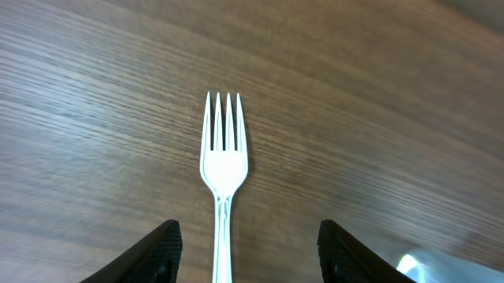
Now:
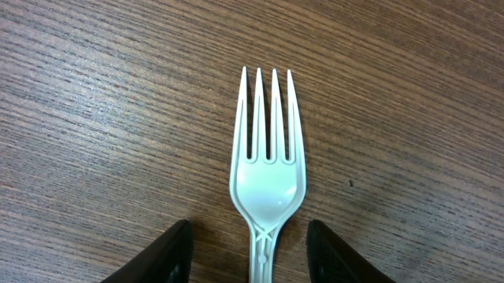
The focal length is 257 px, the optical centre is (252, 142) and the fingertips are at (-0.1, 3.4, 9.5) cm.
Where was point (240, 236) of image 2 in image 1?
[208, 202]
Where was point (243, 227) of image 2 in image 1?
[210, 196]
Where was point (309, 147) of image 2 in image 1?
[252, 143]
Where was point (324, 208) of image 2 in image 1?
[262, 183]
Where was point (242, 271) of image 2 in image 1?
[210, 225]
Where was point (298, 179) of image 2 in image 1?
[244, 164]
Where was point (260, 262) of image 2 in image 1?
[221, 218]
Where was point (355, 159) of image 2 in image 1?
[283, 151]
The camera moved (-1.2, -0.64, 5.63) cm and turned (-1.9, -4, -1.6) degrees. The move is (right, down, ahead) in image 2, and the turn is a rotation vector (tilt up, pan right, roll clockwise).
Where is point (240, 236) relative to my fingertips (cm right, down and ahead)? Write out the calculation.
Same point in image 1: (208, 202)
Lens distortion: small
With the camera's turn undone = (208, 202) rotated by (1.9, 4, 1.6) degrees = (225, 192)
Disparity in y = 192 - 236 = -44 px
Pixels from centre = 192 - 142 = 50 px
Depth = (focal length * move down - pixels from centre * move ahead) / disparity = (257 * (-0.64) - 50 * 5.63) / (-44) = (-164.48 - 281.5) / (-44) = -445.98 / (-44) = 10.1 cm
Right of the camera = (x - centre x) * depth / focal length = (240 - 252) * 10.1 / 257 = -0.5 cm
Down from the camera = (y - centre y) * depth / focal length = (236 - 142) * 10.1 / 257 = 3.7 cm
Offset = (right, down, depth) - fingertips = (-0.5, 3.7, 10.1) - (-0.1, 3.4, 9.5) = (-0.4, 0.3, 0.6) cm
Would the fingertips close on that exact spot? yes
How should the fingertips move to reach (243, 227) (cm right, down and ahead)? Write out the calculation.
Same point in image 1: (210, 196)
Lens distortion: small
With the camera's turn undone = (210, 196) rotated by (1.9, 4, 1.6) degrees = (227, 186)
Disparity in y = 186 - 227 = -41 px
Pixels from centre = 186 - 142 = 44 px
Depth = (focal length * move down - pixels from centre * move ahead) / disparity = (257 * (-0.64) - 44 * 5.63) / (-41) = (-164.48 - 247.72) / (-41) = -412.2 / (-41) = 10.1 cm
Right of the camera = (x - centre x) * depth / focal length = (243 - 252) * 10.1 / 257 = -0.4 cm
Down from the camera = (y - centre y) * depth / focal length = (227 - 142) * 10.1 / 257 = 3.3 cm
Offset = (right, down, depth) - fingertips = (-0.4, 3.3, 10.1) - (-0.1, 3.4, 9.5) = (-0.3, -0.1, 0.6) cm
Would the fingertips close on that exact spot? yes
